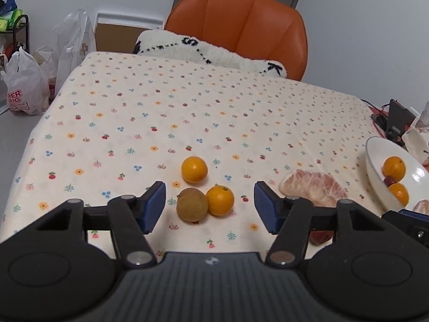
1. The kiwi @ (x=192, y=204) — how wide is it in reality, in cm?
about 2.5 cm
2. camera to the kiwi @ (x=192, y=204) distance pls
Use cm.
about 18.2 cm
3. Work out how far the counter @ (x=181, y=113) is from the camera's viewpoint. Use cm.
about 31.5 cm
